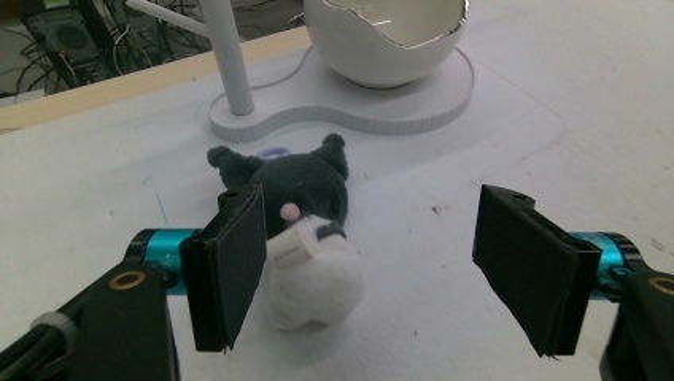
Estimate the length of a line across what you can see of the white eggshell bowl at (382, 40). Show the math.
True span ≈ 11.3 cm
Opposite edges: (313, 44), (455, 44)
Span in the image = 455 − 313 = 142 px
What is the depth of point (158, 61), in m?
1.477
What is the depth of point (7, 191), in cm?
25.7
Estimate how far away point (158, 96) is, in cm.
32.8
